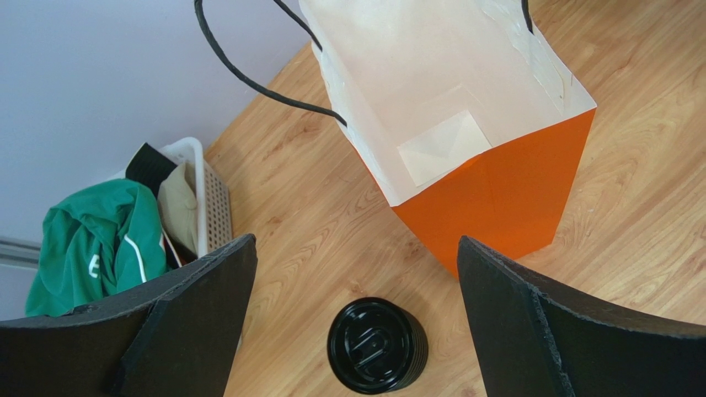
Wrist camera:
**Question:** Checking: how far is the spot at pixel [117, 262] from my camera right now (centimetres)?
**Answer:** 42.6

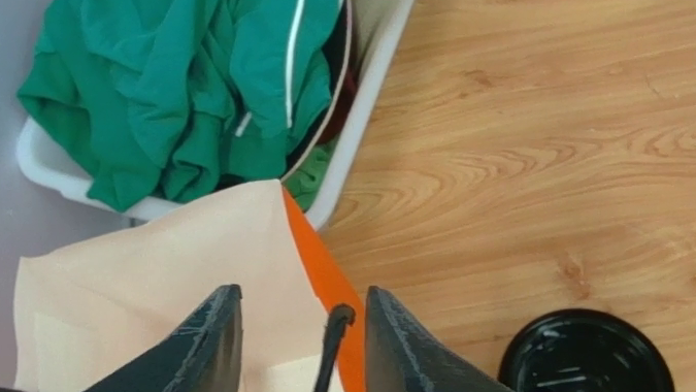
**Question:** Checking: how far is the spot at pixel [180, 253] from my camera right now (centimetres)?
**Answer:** 28.4

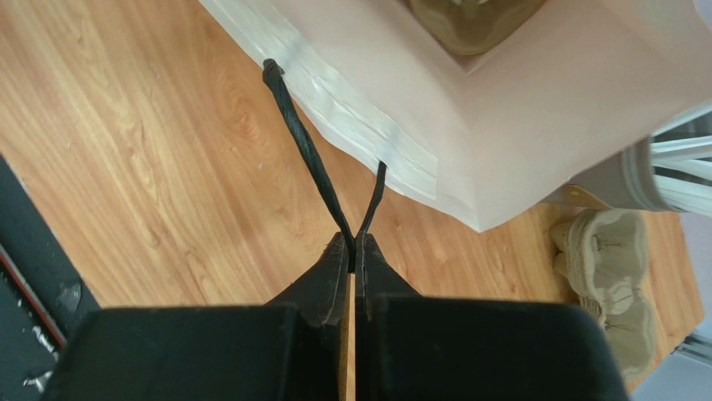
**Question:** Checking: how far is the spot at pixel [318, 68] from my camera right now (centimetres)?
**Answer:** 19.8

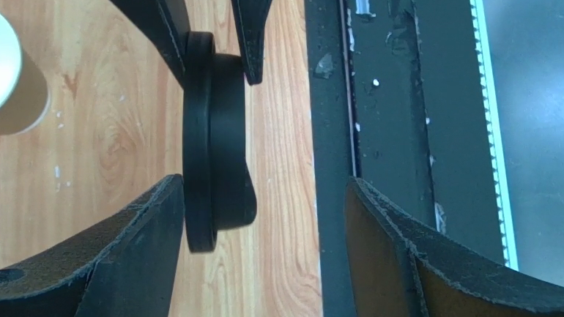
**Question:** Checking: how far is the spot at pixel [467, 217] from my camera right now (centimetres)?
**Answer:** 41.1

